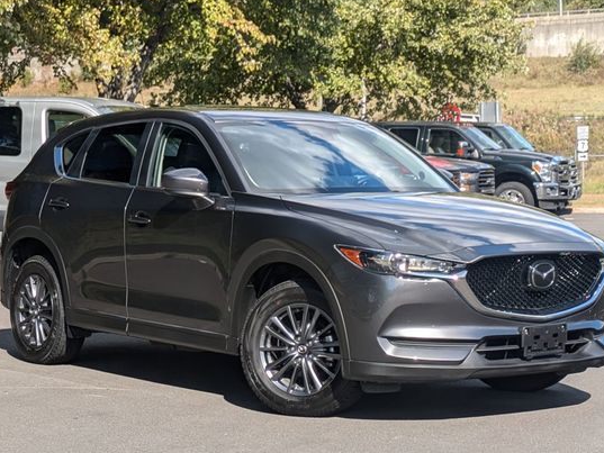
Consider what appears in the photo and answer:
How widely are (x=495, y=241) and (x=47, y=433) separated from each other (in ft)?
8.60

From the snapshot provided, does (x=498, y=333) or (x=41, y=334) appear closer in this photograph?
(x=498, y=333)

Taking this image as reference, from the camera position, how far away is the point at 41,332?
9818mm

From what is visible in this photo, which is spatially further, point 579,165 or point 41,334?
point 579,165

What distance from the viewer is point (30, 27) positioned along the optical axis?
2222cm

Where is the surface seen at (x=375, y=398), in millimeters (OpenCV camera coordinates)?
(448, 1054, 8504)

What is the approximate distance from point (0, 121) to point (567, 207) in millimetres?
17076

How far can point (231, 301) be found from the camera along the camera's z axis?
321 inches

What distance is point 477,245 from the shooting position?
291 inches

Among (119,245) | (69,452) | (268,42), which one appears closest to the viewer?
(69,452)

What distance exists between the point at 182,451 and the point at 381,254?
1470 millimetres

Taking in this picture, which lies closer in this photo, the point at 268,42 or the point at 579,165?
the point at 268,42

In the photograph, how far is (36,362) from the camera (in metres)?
9.89

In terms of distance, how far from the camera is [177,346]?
871 cm

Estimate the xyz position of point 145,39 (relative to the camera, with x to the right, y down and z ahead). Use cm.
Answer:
(-294, -351, 2606)

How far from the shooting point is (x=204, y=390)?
8842 millimetres

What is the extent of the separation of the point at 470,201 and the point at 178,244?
5.93 ft

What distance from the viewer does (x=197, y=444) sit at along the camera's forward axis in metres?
7.15

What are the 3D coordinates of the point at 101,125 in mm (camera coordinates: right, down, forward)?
(-1421, -719, 9839)

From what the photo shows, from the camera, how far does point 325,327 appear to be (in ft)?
25.2

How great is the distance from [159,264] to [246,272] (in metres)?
0.86

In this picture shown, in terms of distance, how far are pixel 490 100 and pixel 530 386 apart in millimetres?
33544

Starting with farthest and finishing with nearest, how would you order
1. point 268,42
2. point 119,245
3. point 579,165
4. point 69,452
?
point 579,165 > point 268,42 > point 119,245 > point 69,452
